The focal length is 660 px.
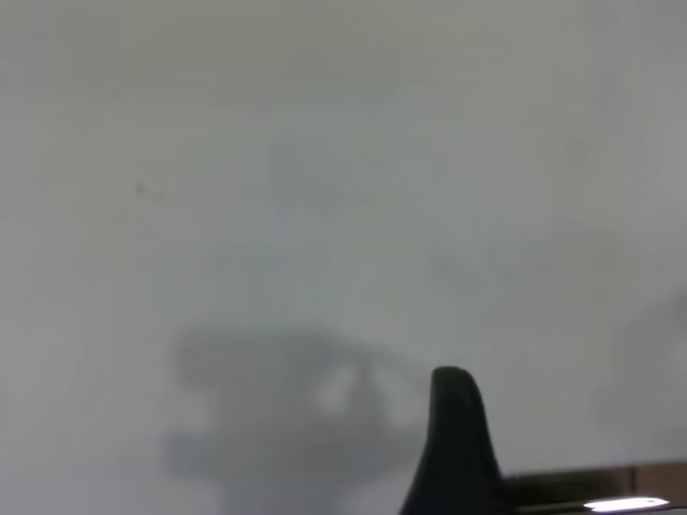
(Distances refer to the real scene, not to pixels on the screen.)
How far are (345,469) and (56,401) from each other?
7.30 inches

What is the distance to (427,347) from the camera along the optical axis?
0.435 m

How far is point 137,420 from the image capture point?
1.364 ft

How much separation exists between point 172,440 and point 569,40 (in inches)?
14.85

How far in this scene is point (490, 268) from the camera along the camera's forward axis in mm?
442

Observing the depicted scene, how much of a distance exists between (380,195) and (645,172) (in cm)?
18.4

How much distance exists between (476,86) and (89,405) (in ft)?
1.075

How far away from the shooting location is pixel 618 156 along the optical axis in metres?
0.455

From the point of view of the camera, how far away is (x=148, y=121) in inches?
17.02

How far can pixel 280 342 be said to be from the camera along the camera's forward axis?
1.402ft

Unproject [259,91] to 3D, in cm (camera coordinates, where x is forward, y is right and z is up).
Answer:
(44.0, -6.1, 11.6)

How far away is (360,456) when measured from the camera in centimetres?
42.5

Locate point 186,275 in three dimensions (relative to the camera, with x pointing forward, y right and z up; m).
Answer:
(0.426, -0.106, -0.006)

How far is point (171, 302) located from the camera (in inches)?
16.69

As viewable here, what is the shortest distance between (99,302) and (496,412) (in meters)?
0.266

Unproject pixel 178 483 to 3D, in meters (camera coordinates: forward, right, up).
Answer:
(0.414, -0.108, -0.137)

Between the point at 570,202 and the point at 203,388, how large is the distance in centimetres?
27.4

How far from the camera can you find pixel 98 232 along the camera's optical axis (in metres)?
0.424
